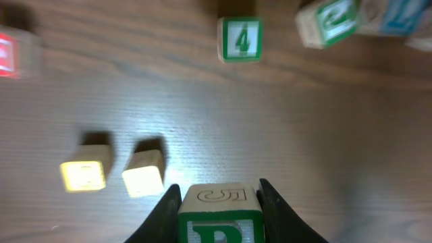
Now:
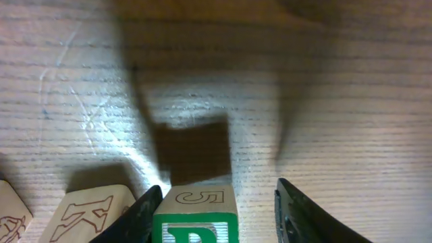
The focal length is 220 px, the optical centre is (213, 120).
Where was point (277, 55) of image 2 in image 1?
[221, 92]
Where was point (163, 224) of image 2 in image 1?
moved
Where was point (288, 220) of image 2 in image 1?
on the gripper
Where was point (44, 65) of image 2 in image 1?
[138, 96]
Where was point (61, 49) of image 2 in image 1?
[145, 90]
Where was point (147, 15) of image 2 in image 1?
[176, 80]
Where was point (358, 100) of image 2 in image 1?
[258, 110]
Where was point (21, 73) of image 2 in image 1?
[130, 98]
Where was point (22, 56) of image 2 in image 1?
[132, 92]
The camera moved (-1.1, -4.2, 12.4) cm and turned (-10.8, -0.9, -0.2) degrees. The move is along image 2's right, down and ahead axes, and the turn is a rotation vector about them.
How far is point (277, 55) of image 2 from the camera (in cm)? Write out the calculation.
Same point in image 1: (221, 92)
Lens distortion: small
Corrected for the turn = (221, 92) rotated by (10.8, 0.9, 0.2) degrees = (225, 48)
Parallax in x = 225 - 277 = -52 px
Pixels from centre = 225 - 213 = 12 px
Depth = (focal length × move right - pixels from centre × move ahead) / parallax = (220 × (-1.1) - 12 × 12.4) / (-52) = (-242 - 148.8) / (-52) = -390.8 / (-52) = 7.5 cm
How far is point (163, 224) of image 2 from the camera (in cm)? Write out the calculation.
Same point in image 1: it moved, so can't triangulate
Depth ≈ 7.5 cm
